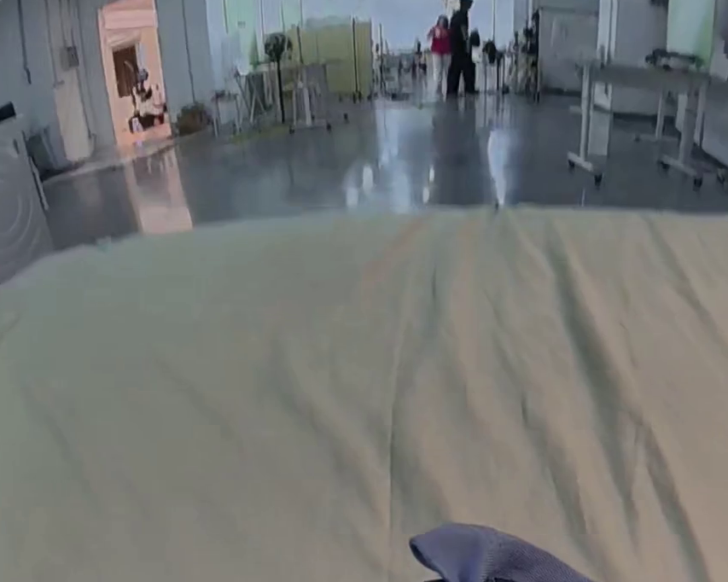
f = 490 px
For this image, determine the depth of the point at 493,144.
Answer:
3.76 m
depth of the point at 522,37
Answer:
5.70 m
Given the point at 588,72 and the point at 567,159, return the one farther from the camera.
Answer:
The point at 567,159
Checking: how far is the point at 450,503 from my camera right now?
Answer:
0.30 m
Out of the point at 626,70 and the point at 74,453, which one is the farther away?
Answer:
The point at 626,70
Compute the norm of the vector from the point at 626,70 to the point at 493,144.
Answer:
1.41 m
